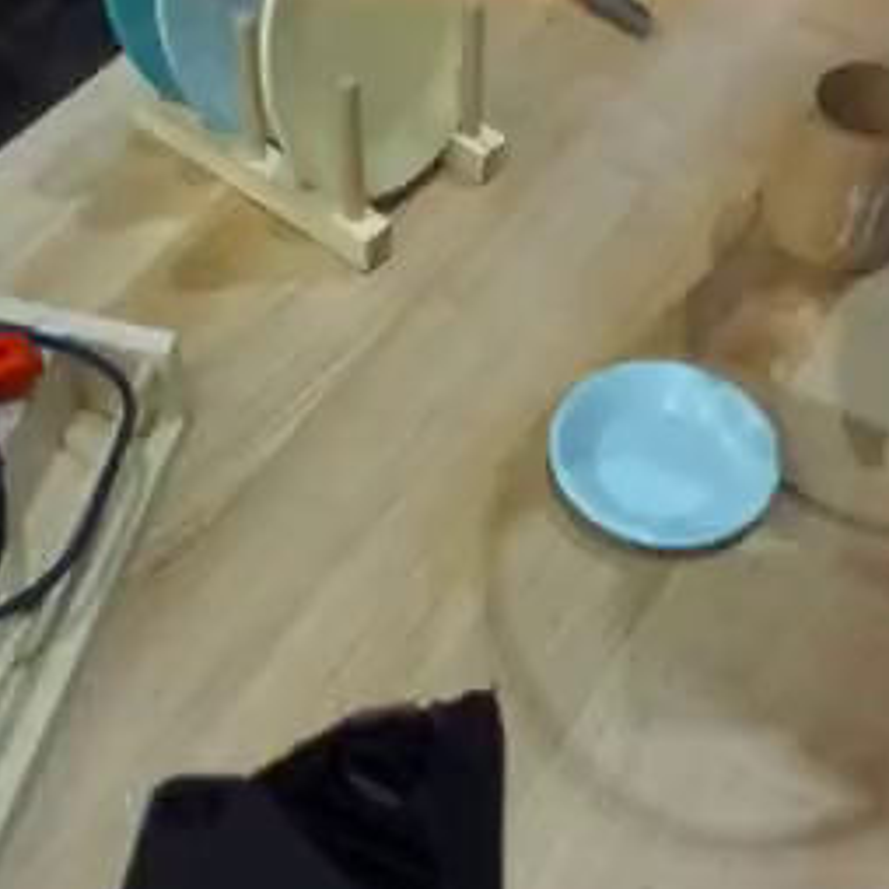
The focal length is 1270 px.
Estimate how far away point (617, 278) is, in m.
0.490
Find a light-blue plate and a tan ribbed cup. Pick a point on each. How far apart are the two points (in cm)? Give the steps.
Light-blue plate: pixel (670, 460), depth: about 44.1 cm
Tan ribbed cup: pixel (859, 155), depth: about 45.3 cm
Difference in the image plane: about 12.9 cm
Depth difference = 45.3 - 44.1 = 1.2 cm
Straight-line distance = sqrt(difference in the image plane^2 + depth difference^2) = sqrt(12.9^2 + 1.2^2) = 13.0 cm
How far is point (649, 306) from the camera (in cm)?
48.3
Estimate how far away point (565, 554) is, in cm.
42.3
